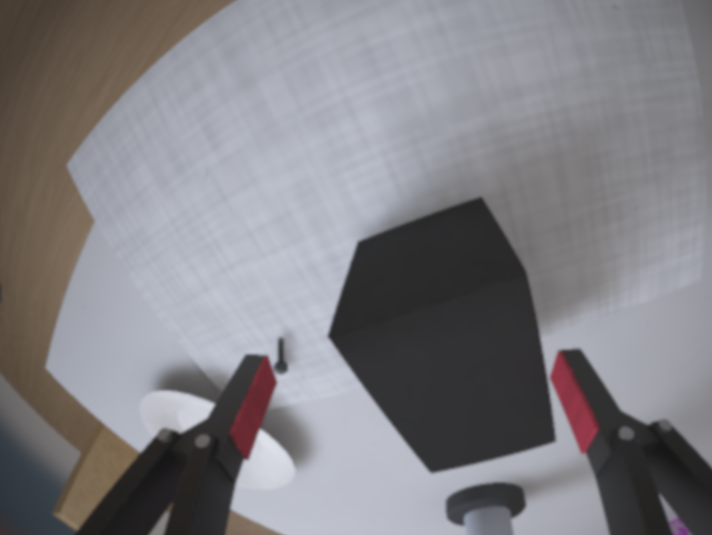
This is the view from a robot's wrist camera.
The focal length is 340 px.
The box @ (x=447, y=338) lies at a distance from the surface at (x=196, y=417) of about 266 mm.
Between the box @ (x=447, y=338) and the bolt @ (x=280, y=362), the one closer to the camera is the box.
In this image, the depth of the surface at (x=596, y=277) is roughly 159 mm.
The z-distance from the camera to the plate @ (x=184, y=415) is 271 mm.
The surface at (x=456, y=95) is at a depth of 131 mm.
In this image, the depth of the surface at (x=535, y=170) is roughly 140 mm.
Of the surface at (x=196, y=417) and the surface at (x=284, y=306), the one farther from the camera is the surface at (x=196, y=417).
